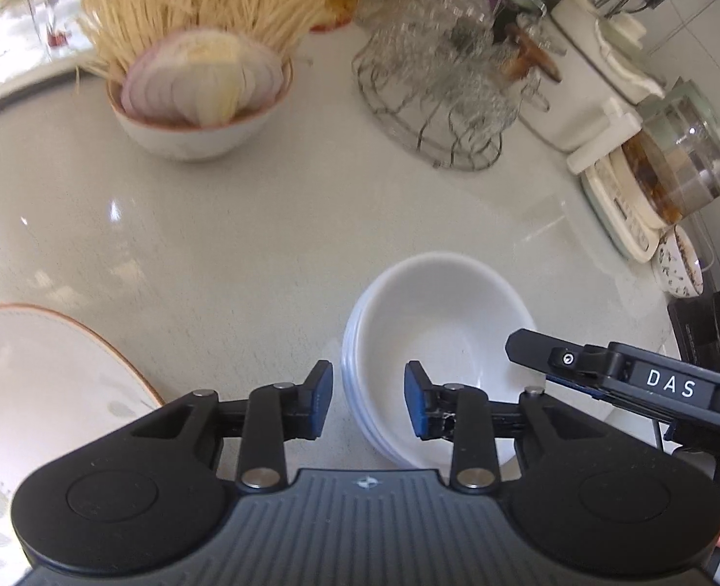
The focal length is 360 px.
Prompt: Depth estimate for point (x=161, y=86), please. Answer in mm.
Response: 137 mm

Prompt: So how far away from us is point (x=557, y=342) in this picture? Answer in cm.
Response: 16.5 cm

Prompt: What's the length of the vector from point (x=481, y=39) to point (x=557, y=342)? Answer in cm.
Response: 21.3 cm

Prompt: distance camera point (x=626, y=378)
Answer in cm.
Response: 12.0 cm

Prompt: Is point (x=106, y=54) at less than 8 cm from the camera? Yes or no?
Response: No

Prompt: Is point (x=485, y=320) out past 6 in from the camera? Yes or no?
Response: Yes

